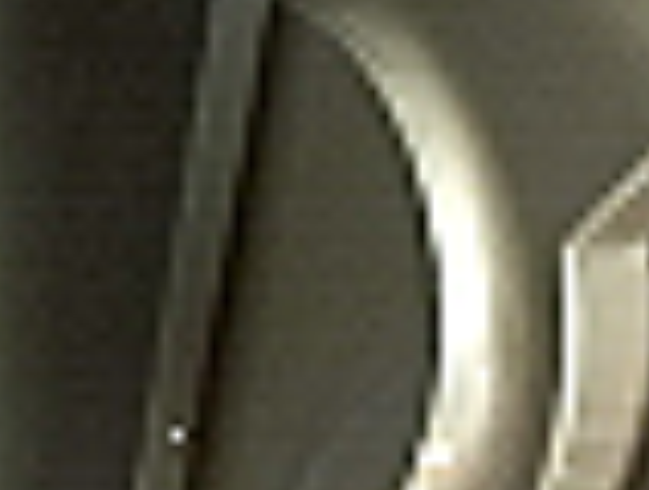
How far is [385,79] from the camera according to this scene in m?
0.167

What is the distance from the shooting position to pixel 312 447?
0.182 metres

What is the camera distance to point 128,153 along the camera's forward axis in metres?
0.180

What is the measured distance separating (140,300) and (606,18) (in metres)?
0.083

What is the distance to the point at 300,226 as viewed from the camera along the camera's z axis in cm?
18.1

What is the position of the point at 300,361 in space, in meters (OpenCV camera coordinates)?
(-0.004, 0.019, 0.184)

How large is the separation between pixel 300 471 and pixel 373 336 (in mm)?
30

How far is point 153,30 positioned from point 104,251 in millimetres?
39

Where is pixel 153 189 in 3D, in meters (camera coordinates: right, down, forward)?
(-0.028, -0.009, 0.180)

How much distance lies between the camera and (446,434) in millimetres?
163

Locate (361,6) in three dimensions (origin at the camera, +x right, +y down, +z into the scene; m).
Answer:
(0.005, -0.036, 0.172)

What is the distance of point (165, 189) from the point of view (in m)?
0.179

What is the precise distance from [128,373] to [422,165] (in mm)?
64

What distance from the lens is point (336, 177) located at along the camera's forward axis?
174mm

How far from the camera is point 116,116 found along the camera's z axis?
0.180 meters

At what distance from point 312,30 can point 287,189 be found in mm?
26

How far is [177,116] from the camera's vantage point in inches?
6.88

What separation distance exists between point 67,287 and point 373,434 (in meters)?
0.059
